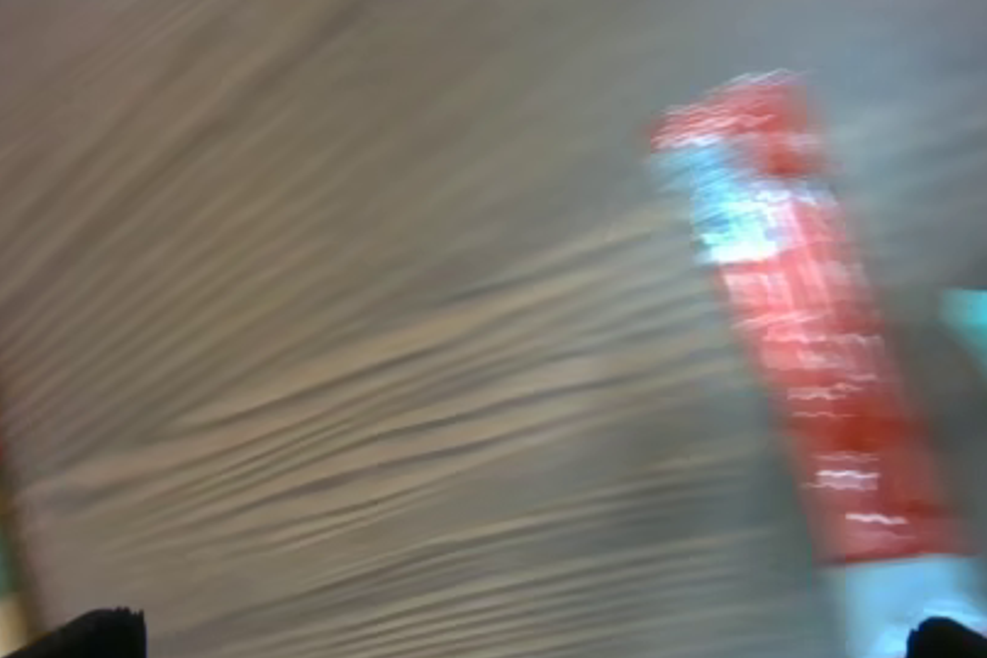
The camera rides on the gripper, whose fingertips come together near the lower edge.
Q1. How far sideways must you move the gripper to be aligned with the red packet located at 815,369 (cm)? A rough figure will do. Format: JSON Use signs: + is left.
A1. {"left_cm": -7}

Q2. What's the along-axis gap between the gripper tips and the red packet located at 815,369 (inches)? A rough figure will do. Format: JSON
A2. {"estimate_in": 5}

